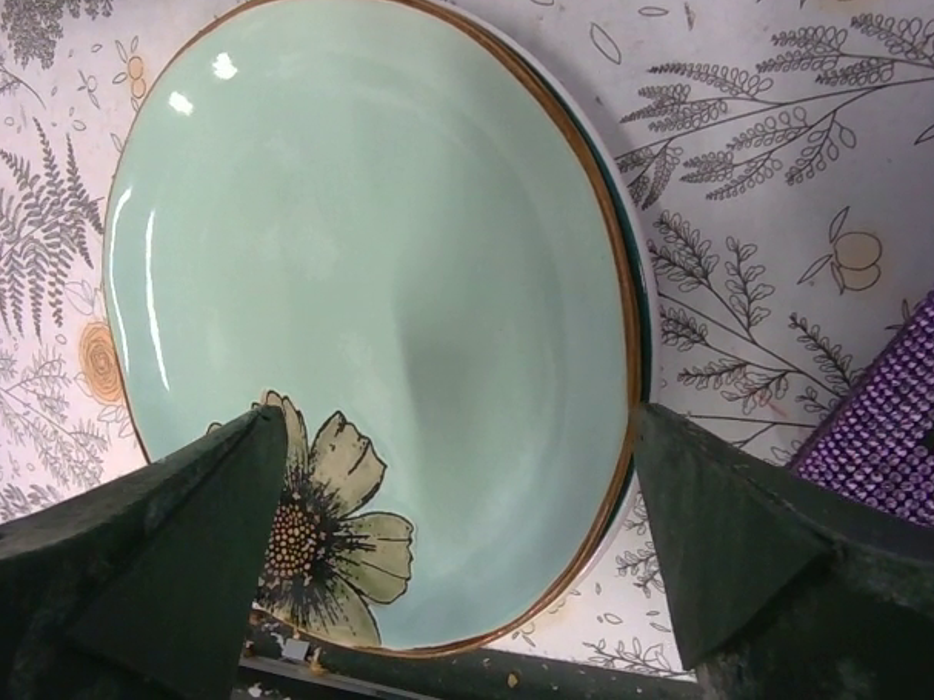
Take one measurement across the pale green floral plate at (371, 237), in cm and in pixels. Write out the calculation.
Physical size ≈ 19.1 cm
Edge pixels: (183, 50), (576, 575)
Apparent size = √((576 − 183)² + (575 − 50)²) = 656 px
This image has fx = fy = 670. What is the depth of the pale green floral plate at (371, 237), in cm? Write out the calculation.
Distance = focal length × physical size / apparent size = 670 × 19.1 / 656 = 19.5 cm
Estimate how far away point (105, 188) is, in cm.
29.1
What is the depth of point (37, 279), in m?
0.33
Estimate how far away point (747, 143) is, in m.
0.16
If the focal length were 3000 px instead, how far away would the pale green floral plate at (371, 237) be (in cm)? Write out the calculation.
Distance = focal length × physical size / apparent size = 3000 × 19.1 / 656 = 87.3 cm
